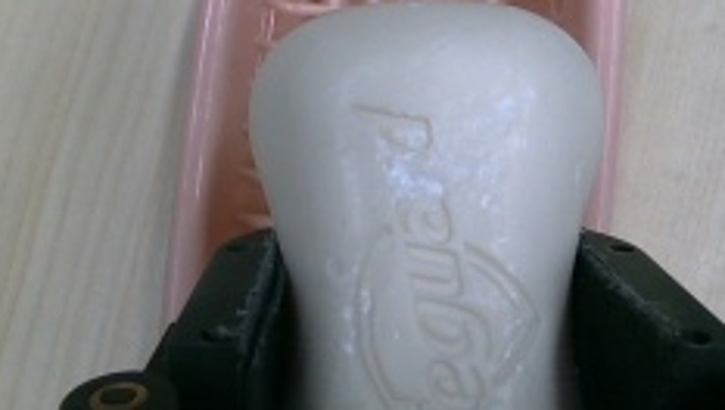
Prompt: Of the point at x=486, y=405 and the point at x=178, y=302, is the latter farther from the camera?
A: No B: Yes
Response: B

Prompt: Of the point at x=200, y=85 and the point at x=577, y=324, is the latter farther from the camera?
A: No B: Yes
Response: A

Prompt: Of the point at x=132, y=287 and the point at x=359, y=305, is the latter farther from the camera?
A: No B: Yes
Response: A

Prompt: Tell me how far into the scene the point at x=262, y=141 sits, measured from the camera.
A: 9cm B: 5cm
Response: A

